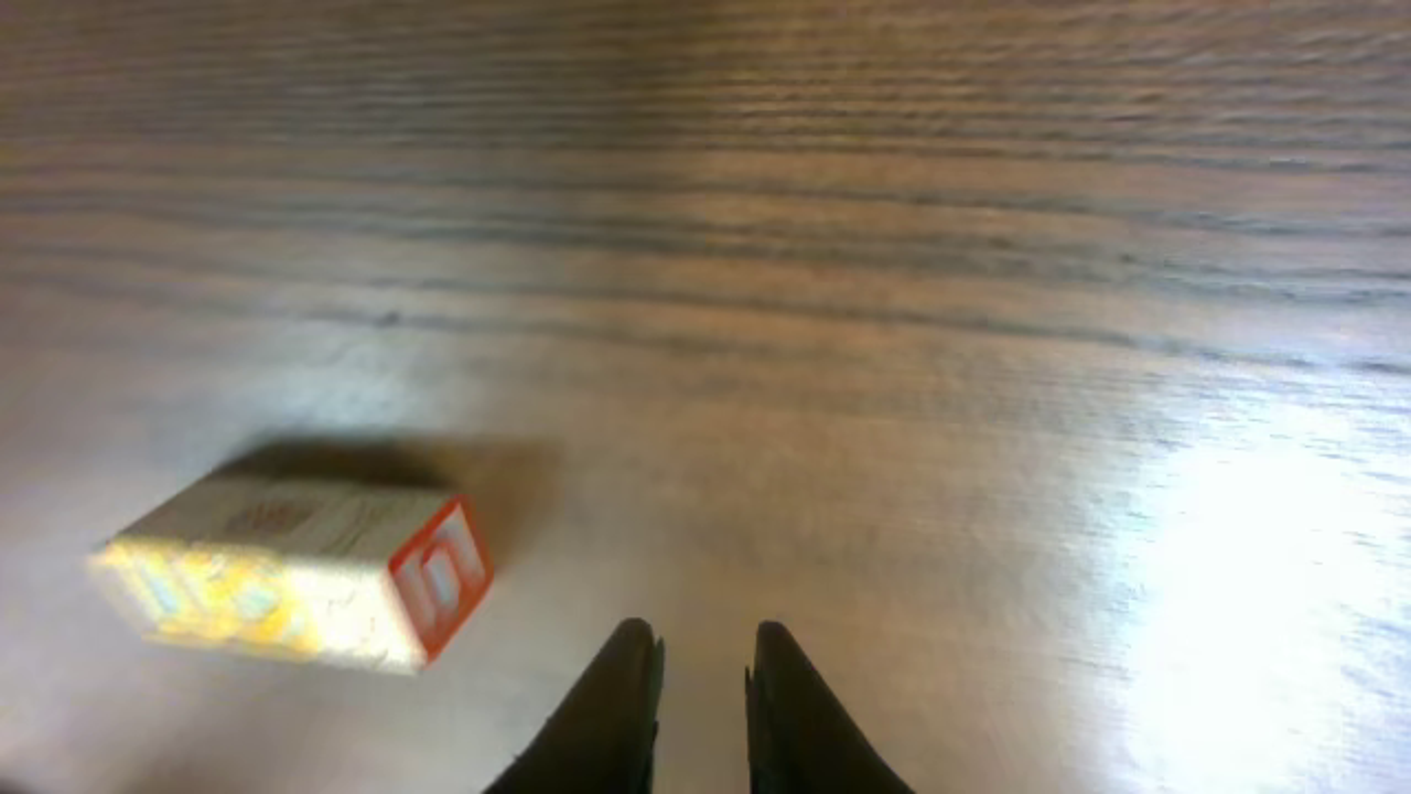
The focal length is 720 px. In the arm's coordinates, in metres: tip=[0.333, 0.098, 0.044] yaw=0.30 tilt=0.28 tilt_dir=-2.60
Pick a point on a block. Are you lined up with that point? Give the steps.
Block: pixel (292, 570)
Spot straight below the gripper: (775, 443)
Offset right in the picture ~ -0.100 m
Offset up in the picture ~ -0.033 m
Picture right, in the arm's axes = (cos(yaw), sin(yaw)) = (cos(0.30), sin(0.30)) = (0.955, 0.296)
Picture up, in the arm's axes = (-sin(yaw), cos(yaw)) = (-0.296, 0.955)
Move = offset right * picture right + offset up * picture up = -0.100 * (0.955, 0.296) + (-0.033) * (-0.296, 0.955) = (-0.086, -0.061) m
Target = tip + move = (0.333, 0.098) + (-0.086, -0.061) = (0.247, 0.037) m
Length of the move = sqrt((-0.086)**2 + (-0.061)**2) = 0.105 m
Lined up (within 0.02 m)? 0.105 >= 0.02, so no
